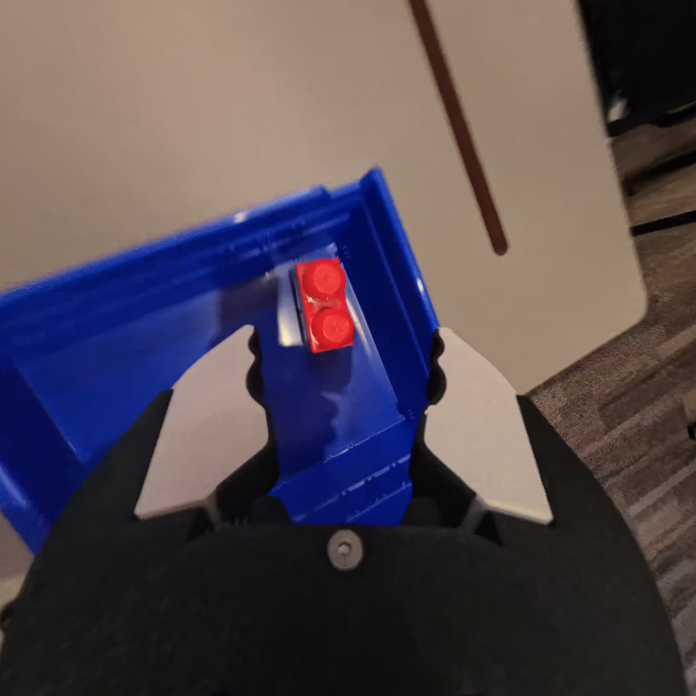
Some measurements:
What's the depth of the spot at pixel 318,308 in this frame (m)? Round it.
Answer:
Approximately 0.21 meters
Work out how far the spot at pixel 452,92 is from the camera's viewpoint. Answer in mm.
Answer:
Approximately 275 millimeters
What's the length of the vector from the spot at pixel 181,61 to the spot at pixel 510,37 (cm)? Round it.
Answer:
Approximately 30 centimeters
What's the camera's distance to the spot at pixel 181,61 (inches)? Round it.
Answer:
Approximately 9 inches
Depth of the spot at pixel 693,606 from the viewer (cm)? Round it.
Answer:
Approximately 162 centimeters
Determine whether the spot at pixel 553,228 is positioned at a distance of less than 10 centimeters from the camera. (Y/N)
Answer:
N
